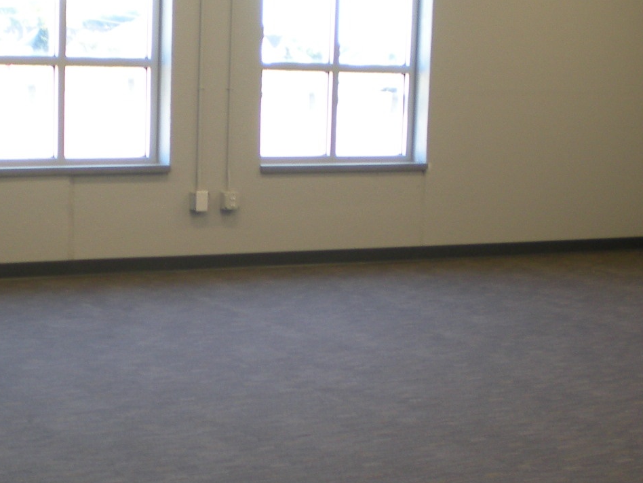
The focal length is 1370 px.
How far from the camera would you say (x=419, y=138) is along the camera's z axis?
9.67 meters

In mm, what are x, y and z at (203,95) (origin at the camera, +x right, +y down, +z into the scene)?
(-751, -927, 8755)

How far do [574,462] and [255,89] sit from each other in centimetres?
467

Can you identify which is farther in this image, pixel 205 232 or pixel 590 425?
pixel 205 232

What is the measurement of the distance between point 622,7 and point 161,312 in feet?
16.2

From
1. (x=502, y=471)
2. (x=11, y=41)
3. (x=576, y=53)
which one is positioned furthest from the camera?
(x=576, y=53)

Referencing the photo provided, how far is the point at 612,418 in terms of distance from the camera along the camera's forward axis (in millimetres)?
5492

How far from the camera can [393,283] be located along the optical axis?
8625 millimetres

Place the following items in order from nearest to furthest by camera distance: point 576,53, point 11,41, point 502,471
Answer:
1. point 502,471
2. point 11,41
3. point 576,53

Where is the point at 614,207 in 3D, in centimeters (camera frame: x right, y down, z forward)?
(222, -25, 1067)

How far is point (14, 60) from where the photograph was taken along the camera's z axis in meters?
8.24

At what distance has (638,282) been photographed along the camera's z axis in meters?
9.11

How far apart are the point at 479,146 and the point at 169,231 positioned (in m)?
2.48

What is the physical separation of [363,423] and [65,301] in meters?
2.79

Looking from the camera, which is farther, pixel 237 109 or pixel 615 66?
pixel 615 66

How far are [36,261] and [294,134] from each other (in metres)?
2.02

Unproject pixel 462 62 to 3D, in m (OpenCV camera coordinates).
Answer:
(0.97, -1.24, 9.74)

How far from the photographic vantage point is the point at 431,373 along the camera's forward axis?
6.13m

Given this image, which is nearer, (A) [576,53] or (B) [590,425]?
(B) [590,425]

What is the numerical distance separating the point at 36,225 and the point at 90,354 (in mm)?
2255

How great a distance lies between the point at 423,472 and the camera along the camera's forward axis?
463 centimetres

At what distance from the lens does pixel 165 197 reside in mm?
8687

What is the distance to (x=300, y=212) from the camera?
9.19 metres
